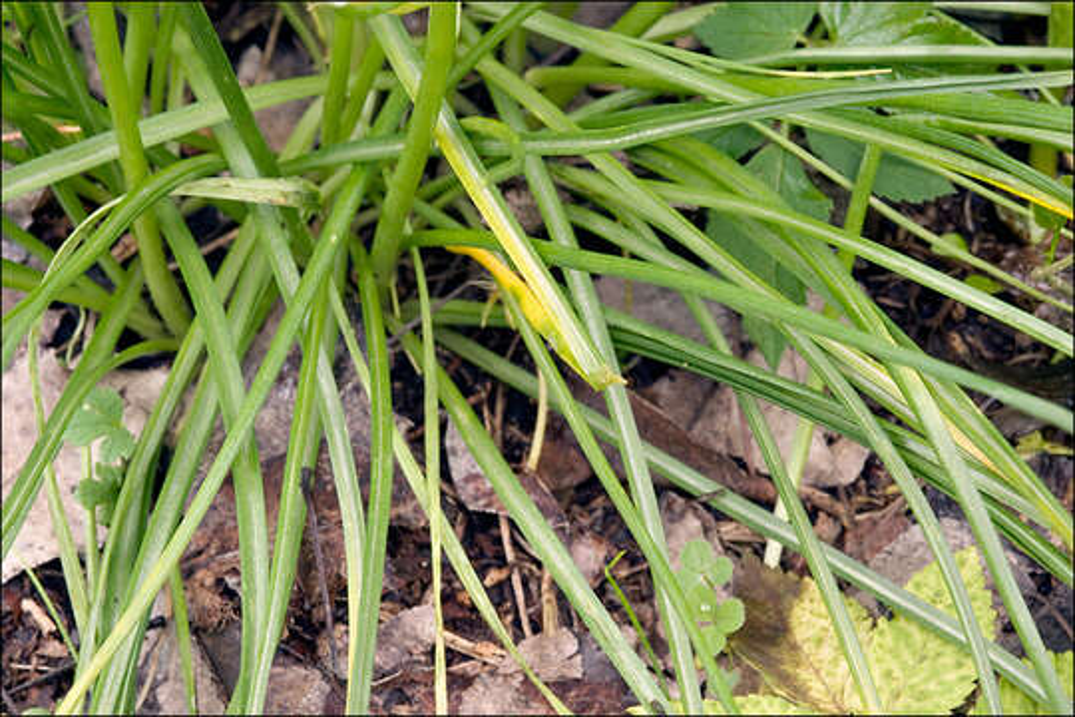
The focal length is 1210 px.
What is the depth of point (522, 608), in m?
0.43
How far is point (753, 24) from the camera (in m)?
0.43
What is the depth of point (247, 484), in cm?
36.1
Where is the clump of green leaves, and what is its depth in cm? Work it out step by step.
Location: (108, 449)
Edge pixels: (100, 387), (102, 522)
Span in pixels = sqrt((102 - 100)^2 + (522 - 387)^2) = 135 px
Actual span: about 4.5 cm
Distance from the camera = focal length * actual span / span in pixels = 1210 * 4.5 / 135 = 40.3 cm
